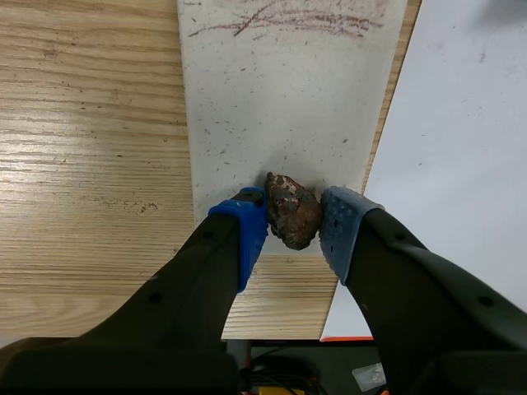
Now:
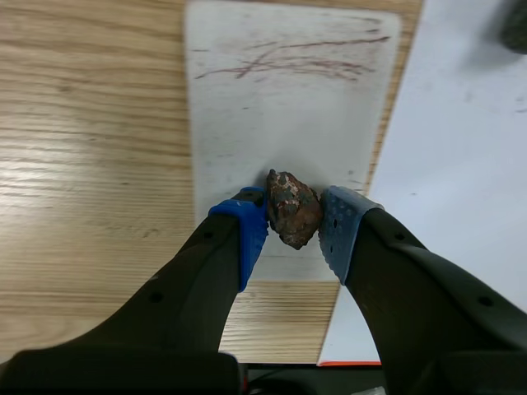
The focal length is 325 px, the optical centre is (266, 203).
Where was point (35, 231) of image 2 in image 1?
[29, 207]
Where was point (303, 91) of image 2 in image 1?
[305, 50]
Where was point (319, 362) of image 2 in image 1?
[321, 338]
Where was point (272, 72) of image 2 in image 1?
[272, 29]
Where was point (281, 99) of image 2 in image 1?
[281, 59]
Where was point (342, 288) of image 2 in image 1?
hidden
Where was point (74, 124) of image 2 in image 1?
[62, 92]
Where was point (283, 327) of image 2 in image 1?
[285, 304]
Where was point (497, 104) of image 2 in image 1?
[513, 64]
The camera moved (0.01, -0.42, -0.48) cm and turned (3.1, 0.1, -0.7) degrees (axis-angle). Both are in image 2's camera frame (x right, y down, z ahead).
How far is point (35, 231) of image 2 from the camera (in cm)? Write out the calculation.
Same point in image 1: (29, 207)
Lens distortion: small
Without the rotation = (29, 207) rotated by (-3.1, -0.1, 0.7) degrees = (28, 222)
Disparity in y = 222 - 231 = -9 px, too small to triangulate
Depth: about 13.5 cm
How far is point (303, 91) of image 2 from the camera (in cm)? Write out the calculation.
Same point in image 1: (305, 50)
Lens distortion: small
Without the rotation = (305, 50) rotated by (-3.1, -0.1, 0.7) degrees = (305, 71)
Disparity in y = 71 - 91 = -20 px
Pixels from centre = 71 - 203 = -132 px
Depth = (focal length * move down - pixels from centre * move ahead) / disparity = (325 * (-0.42) - (-132) * (-0.48)) / (-20) = (-136.5 - 63.36) / (-20) = -199.86 / (-20) = 10.0 cm
